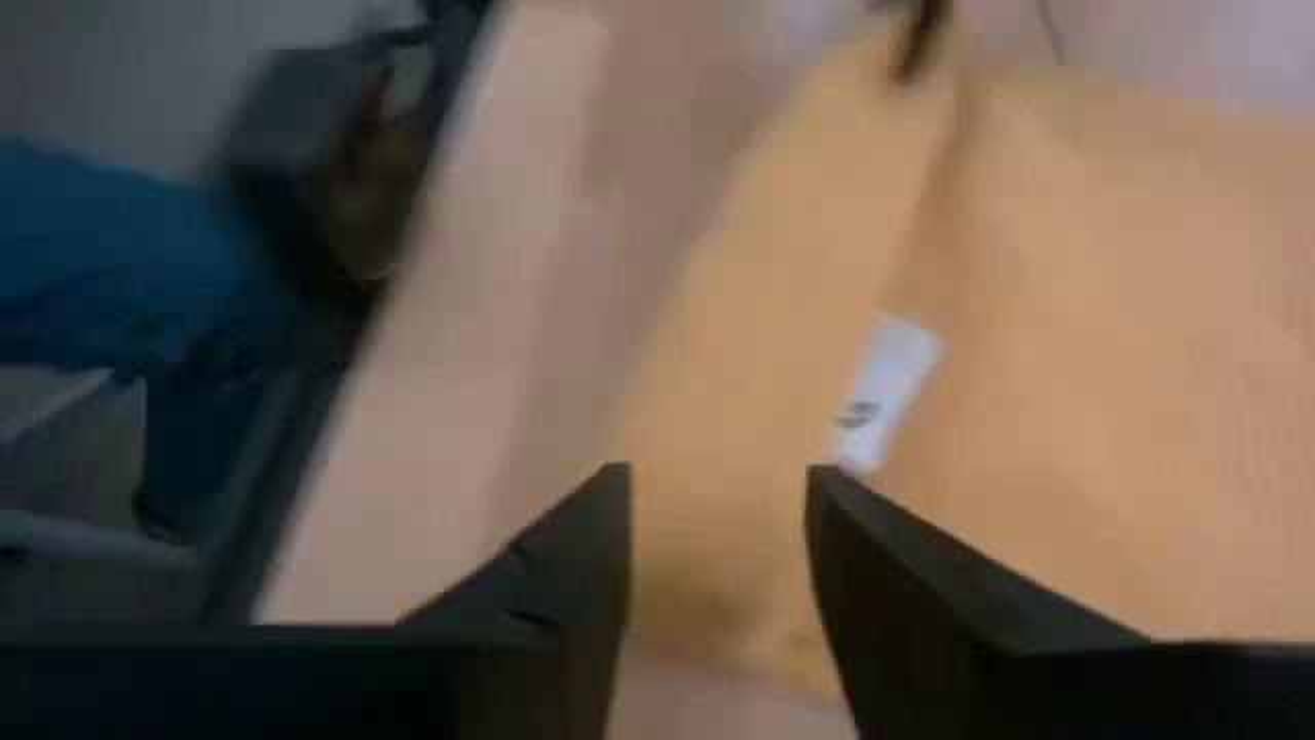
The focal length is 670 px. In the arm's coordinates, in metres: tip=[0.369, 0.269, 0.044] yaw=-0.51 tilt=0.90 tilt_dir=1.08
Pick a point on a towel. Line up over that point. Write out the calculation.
Towel: at (1028, 309)
Where the gripper would land: (711, 561)
Error right in the image: about 0.097 m
Error up in the image: about 0.077 m
Image right, in the arm's axes = (cos(yaw), sin(yaw)) = (cos(-0.51), sin(-0.51)) = (0.873, -0.488)
Image up, in the arm's axes = (-sin(yaw), cos(yaw)) = (0.488, 0.873)
Move = error right * image right + error up * image up = 0.097 * (0.873, -0.488) + 0.077 * (0.488, 0.873) = (0.122, 0.020) m
New position = tip + move = (0.369, 0.269) + (0.122, 0.020) = (0.491, 0.289) m
Length of the move = sqrt(0.122^2 + 0.020^2) = 0.124 m
Lined up already (within 0.02 m)? 0.124 >= 0.02, so no
